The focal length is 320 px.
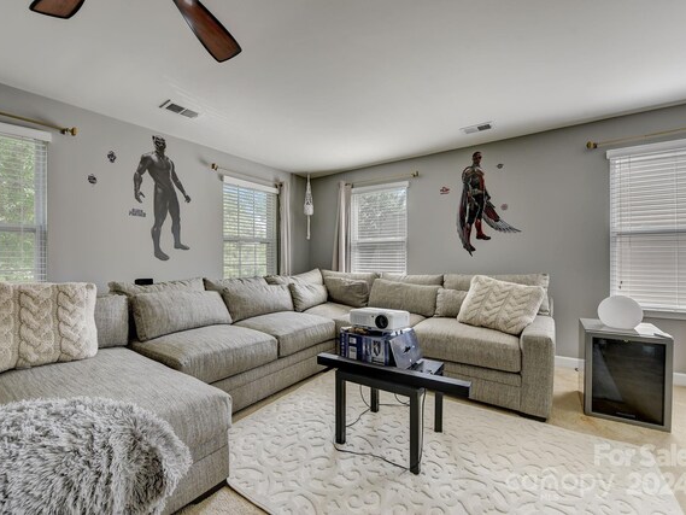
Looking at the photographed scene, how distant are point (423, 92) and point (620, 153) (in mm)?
1962

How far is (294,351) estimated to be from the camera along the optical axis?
105 inches

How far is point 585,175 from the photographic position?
3126 mm

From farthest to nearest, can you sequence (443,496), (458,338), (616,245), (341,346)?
(616,245) > (458,338) > (341,346) > (443,496)

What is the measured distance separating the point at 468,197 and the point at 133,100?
131 inches

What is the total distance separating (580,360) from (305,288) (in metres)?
2.70

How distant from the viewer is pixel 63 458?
84 cm

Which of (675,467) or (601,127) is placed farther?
(601,127)

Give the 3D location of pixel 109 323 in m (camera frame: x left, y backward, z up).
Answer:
(1.55, -2.09, -0.44)

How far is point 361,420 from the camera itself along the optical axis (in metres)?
2.16

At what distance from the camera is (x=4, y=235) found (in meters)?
2.24

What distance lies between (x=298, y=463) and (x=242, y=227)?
9.56 feet

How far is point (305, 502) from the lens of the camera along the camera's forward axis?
1.43m

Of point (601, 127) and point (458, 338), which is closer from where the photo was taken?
point (458, 338)

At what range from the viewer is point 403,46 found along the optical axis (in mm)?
1913

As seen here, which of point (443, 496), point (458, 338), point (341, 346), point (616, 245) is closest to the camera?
point (443, 496)

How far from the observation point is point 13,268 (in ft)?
7.48

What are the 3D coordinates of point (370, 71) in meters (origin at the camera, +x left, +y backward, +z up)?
(-0.18, -2.17, 1.24)

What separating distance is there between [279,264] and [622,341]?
3569 mm

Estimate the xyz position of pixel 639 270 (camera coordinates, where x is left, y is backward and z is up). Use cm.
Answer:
(-261, -294, -12)

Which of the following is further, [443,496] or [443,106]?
[443,106]

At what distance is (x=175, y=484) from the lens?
1.03m

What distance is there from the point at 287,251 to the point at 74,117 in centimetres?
258
